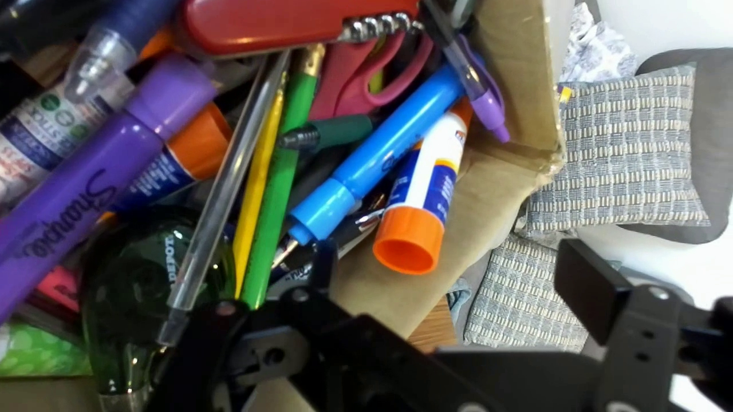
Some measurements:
If some code reports x(the glue stick at [410, 232]) > x(the purple marker at [47, 225]) for this photo, which way across the image, left or right, does its x-axis run?
(A) left
(B) right
(B)
If the purple marker at [47, 225] slides right in the image, does the sideways gap between it and the glue stick at [410, 232] get smaller?
(A) no
(B) yes
(B)
If this were one lens of a stereo pair, which would show the larger disparity between left and right images: the purple marker at [47, 225] or the glue stick at [410, 232]?
(A) the glue stick
(B) the purple marker
(B)
A rope from the camera is just long enough to reach the purple marker at [47, 225]. Would it reach the glue stick at [410, 232] too?
(A) no
(B) yes
(A)
